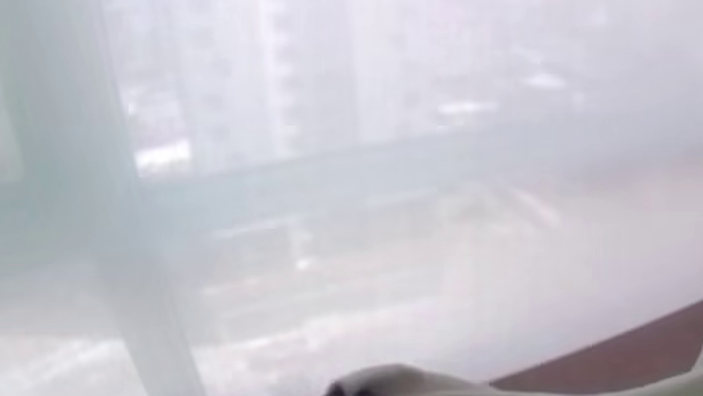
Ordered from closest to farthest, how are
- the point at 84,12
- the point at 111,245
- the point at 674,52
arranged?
the point at 84,12 < the point at 111,245 < the point at 674,52

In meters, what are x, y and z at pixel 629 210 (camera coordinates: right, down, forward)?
(0.477, 0.011, 0.871)

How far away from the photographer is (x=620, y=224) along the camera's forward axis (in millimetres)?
877

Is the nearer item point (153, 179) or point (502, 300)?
point (153, 179)

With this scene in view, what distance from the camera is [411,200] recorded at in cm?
75.6

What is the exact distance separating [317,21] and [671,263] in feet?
2.644

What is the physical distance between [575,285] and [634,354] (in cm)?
27.1

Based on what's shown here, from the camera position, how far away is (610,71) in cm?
75.9

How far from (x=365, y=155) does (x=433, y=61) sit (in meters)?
0.148

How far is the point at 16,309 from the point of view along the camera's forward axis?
64.3cm

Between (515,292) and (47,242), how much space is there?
2.315 ft

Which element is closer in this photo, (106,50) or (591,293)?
(106,50)

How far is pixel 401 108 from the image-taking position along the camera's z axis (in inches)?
27.55

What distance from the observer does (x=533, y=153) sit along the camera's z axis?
0.782 meters

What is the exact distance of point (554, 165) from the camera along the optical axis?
2.624ft

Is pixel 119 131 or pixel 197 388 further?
pixel 197 388

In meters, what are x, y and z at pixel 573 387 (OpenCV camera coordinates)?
(0.268, 0.221, 0.599)

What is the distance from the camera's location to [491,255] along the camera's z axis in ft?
2.725

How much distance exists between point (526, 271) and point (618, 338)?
0.219 meters

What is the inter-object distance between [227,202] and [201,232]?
0.172 feet

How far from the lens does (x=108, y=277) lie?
0.670 m

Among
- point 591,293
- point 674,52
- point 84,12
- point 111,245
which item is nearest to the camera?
point 84,12

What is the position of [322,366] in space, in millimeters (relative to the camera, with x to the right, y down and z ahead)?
(-44, 257, 823)
